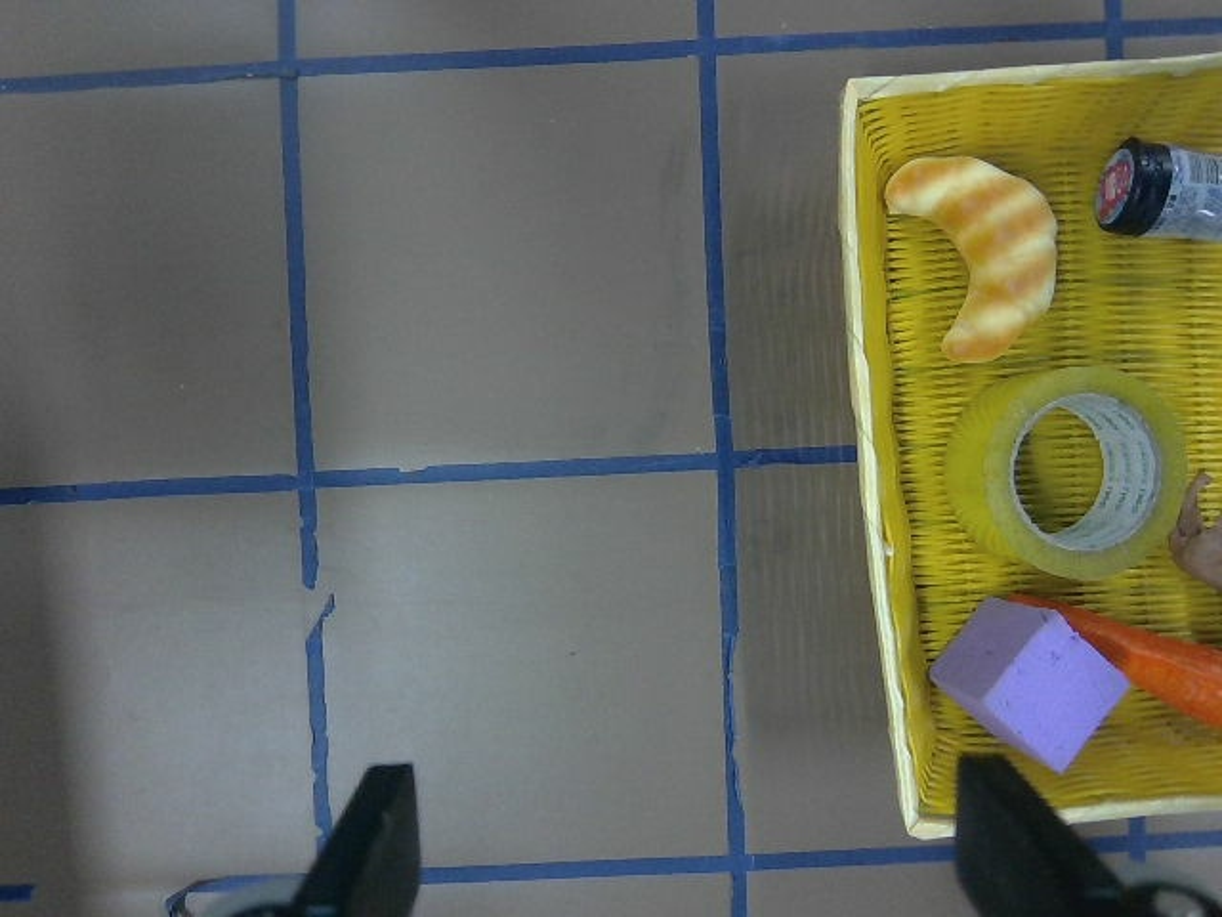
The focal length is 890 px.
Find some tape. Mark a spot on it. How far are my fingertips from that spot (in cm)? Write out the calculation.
Where the fingertips would meet: pixel (680, 780), depth ≈ 16.0 cm
Tape: pixel (1131, 516), depth ≈ 46.9 cm
Ahead = object depth − fingertip depth = 46.9 − 16.0 = 30.9 cm
Right of the fingertips ≈ 26.2 cm
Down from the fingertips ≈ -2.8 cm
Total distance = √(ahead² + right² + down²) = √(30.9² + 26.2² + (-2.8)²) = 40.6 cm
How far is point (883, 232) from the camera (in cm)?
49.6
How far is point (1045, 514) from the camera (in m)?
0.511
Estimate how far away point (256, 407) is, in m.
0.517
